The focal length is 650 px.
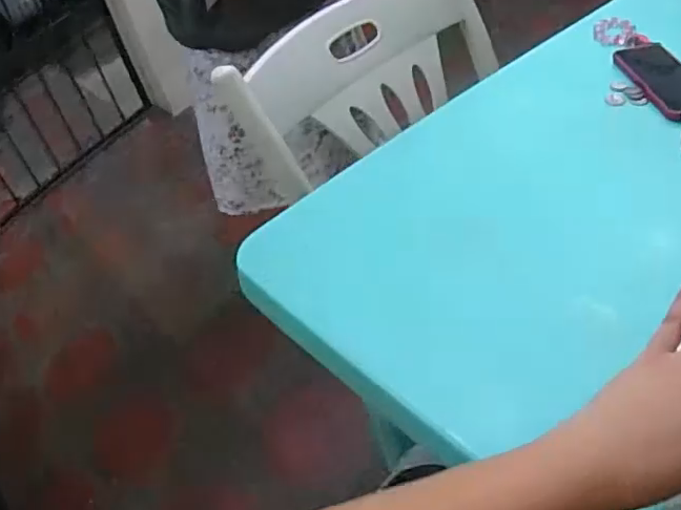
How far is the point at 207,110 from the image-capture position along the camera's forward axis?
1226mm

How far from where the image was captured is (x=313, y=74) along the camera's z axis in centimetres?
84.7

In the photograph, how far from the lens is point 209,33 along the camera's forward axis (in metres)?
1.07

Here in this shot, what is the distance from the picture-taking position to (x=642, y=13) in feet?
2.84
